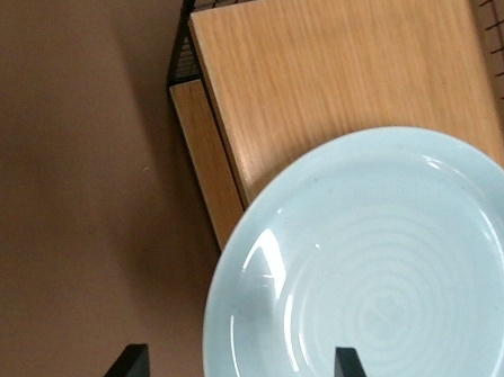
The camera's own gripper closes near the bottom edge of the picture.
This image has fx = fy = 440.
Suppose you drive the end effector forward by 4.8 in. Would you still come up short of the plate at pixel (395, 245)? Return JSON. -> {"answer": false}
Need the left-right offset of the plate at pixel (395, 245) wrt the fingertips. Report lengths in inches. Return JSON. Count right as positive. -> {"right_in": 3}
